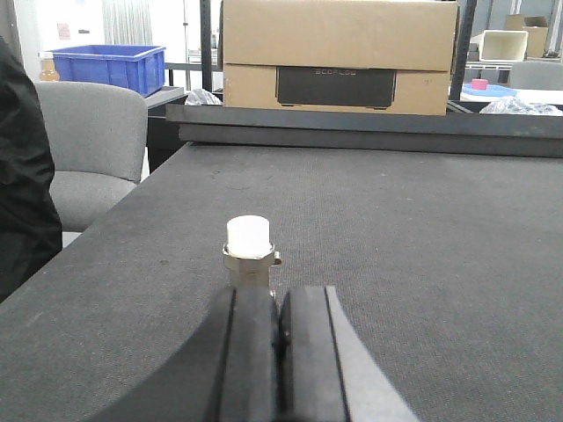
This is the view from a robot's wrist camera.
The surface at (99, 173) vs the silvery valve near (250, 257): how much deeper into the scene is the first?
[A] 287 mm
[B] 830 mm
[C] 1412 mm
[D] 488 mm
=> [B]
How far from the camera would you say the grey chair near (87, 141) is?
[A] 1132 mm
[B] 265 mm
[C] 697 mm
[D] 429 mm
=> [A]
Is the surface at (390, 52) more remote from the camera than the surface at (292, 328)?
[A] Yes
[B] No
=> [A]
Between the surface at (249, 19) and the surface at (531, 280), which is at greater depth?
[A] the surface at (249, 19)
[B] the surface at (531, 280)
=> [A]
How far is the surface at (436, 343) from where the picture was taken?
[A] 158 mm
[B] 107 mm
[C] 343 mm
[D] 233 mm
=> [C]
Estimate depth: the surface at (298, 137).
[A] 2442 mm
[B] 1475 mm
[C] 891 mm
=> [C]
